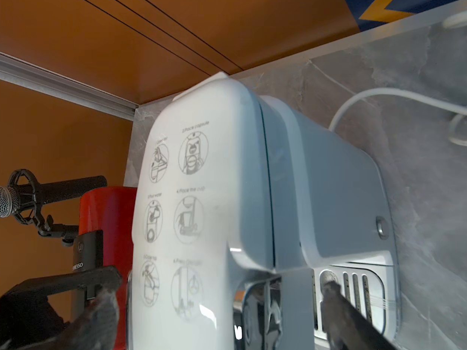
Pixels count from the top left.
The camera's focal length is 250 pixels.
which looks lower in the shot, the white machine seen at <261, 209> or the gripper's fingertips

the gripper's fingertips

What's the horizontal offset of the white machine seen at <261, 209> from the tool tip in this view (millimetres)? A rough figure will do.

right by 18

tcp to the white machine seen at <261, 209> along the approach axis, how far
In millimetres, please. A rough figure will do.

31

